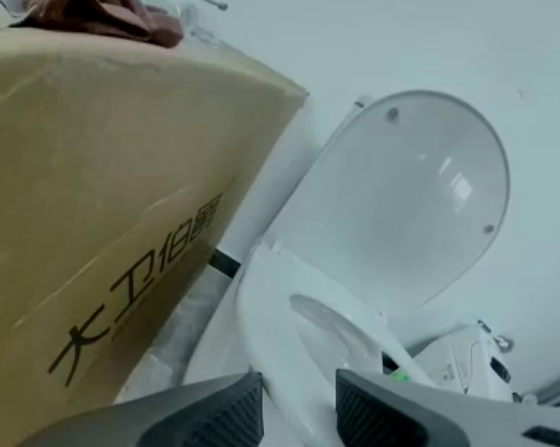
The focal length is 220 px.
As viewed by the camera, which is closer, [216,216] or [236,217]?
[216,216]

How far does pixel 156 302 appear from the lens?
1.145ft

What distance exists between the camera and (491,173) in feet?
0.912

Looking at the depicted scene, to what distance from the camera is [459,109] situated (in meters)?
0.261

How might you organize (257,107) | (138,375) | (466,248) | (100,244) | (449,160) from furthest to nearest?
(138,375)
(466,248)
(449,160)
(257,107)
(100,244)

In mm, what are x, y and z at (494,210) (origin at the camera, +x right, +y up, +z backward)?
(373, 40, -296)

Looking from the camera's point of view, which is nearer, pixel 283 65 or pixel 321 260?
pixel 321 260

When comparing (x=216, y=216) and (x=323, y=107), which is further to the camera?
(x=323, y=107)

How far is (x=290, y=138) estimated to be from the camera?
0.565 meters

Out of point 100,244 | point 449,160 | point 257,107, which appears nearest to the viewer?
point 100,244

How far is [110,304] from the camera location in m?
0.186

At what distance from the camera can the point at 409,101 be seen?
27.6 centimetres

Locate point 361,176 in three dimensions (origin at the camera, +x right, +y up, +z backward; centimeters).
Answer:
(12.4, 7.5, -33.2)

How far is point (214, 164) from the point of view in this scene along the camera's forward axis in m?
0.268

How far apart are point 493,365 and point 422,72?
92.0cm

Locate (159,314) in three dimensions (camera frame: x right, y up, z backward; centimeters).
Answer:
(-26.1, -18.4, -41.7)

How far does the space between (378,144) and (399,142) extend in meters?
0.031

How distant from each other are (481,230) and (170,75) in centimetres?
47.5

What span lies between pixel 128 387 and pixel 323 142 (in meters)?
0.784

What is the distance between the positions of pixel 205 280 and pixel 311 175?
1.946 feet

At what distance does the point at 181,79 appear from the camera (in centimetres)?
11.2

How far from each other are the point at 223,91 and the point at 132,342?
39.8 centimetres

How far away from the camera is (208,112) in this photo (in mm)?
170
